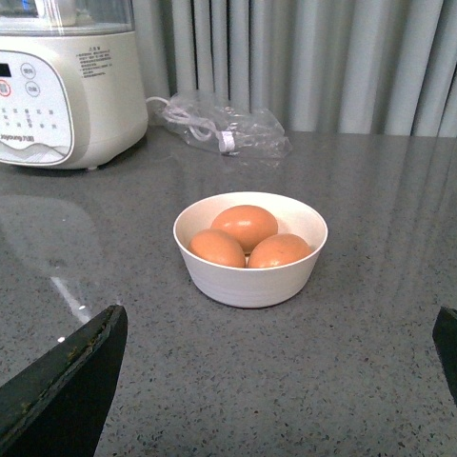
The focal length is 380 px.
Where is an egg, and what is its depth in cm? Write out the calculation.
Pixel: (279, 249)
Edges: (250, 255), (306, 244)
Span in pixels = sqrt((306 - 250)^2 + (255 - 244)^2) = 57 px
True span ≈ 4.2 cm
Distance = focal length * true span / span in pixels = 380 * 4.2 / 57 = 28.0 cm
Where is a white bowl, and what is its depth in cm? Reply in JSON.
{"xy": [241, 288], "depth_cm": 26.0}
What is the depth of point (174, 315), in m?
0.28
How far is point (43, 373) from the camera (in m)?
0.07
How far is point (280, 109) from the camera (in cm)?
71.4
